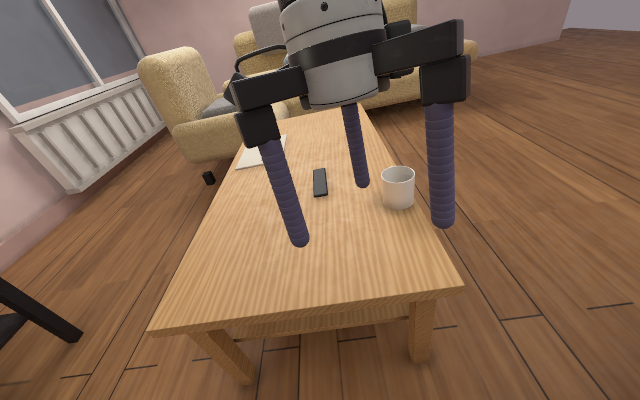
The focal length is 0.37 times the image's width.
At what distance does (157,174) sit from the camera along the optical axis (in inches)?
98.44

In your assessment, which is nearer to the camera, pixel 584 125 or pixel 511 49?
pixel 584 125

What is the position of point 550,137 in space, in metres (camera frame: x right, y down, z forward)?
(1.517, -0.411, 1.681)

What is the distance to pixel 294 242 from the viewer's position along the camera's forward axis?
212mm

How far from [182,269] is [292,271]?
325 mm

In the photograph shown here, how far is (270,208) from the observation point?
85.9 cm

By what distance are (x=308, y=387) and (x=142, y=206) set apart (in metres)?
1.913

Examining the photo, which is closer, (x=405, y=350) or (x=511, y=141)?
(x=405, y=350)

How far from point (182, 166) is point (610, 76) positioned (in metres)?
4.005

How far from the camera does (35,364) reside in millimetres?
1088

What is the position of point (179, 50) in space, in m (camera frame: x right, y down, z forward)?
(-1.058, -1.126, 1.923)

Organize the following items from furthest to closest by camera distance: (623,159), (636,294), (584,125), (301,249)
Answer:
(584,125), (623,159), (636,294), (301,249)

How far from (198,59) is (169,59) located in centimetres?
44.3

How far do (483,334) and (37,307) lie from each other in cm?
167.5

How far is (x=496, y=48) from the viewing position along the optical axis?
3.552 meters

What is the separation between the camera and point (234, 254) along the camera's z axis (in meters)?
0.715

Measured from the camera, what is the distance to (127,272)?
4.726ft

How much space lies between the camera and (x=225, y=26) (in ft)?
10.816

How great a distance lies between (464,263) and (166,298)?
1.078 metres

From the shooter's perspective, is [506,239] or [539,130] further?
[539,130]

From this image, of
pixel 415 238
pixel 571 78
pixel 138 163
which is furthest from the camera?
pixel 138 163

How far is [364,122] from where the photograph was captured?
4.266 feet

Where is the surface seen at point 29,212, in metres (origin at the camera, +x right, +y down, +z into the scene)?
(-2.197, 0.095, 1.932)
